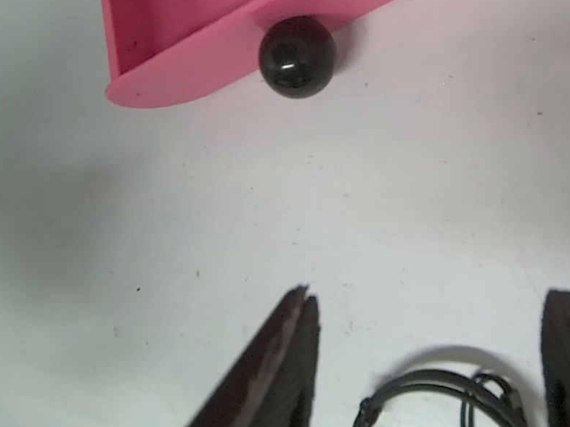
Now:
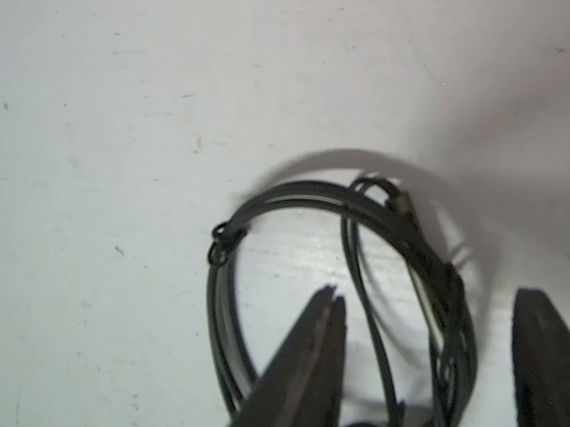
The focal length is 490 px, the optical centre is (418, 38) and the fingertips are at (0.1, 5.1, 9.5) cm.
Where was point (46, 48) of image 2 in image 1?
[241, 232]
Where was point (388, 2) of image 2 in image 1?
[507, 234]
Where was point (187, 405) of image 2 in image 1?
out of view
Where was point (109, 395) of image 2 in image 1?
out of view
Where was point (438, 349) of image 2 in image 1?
out of view
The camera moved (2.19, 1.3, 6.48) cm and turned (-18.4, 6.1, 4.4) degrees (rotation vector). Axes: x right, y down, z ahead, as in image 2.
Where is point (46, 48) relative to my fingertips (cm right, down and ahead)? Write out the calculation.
In image 1: (241, 232)
Lens distortion: small
Corrected for the turn = (241, 232) rotated by (18.4, -6.1, -4.4) degrees = (204, 84)
Shift in x = 204 − 46 = 158 px
Pixels from centre = 204 − 418 = -214 px
Depth = (focal length × move right − pixels from centre × move ahead) / shift = (490 × 2.19 − (-214) × 6.48) / 158 = (1073.1 − (-1386.72)) / 158 = 2459.82 / 158 = 15.6 cm
Right of the camera = (x − centre x) × depth / focal length = (46 − 418) × 15.6 / 490 = -11.8 cm
Down from the camera = (y − centre y) × depth / focal length = (48 − 38) × 15.6 / 490 = 0.3 cm
From the fingertips = (right, down, depth) − fingertips = (-11.8, 0.3, 15.6) − (0.1, 5.1, 9.5) = (-11.9, -4.8, 6.1) cm
Between the fingers? no
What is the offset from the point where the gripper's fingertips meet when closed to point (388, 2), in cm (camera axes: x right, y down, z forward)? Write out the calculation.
In image 1: (507, 234)
Lens distortion: small
Corrected for the turn = (507, 234) rotated by (18.4, -6.1, -4.4) degrees = (457, 61)
Shift in x = 457 − 388 = 69 px
Pixels from centre = 457 − 418 = 39 px
Depth = (focal length × move right − pixels from centre × move ahead) / shift = (490 × 2.19 − 39 × 6.48) / 69 = (1073.1 − 252.72) / 69 = 820.38 / 69 = 11.9 cm
Right of the camera = (x − centre x) × depth / focal length = (388 − 418) × 11.9 / 490 = -0.7 cm
Down from the camera = (y − centre y) × depth / focal length = (2 − 38) × 11.9 / 490 = -0.9 cm
From the fingertips = (right, down, depth) − fingertips = (-0.7, -0.9, 11.9) − (0.1, 5.1, 9.5) = (-0.8, -6.0, 2.4) cm
Between the fingers? no
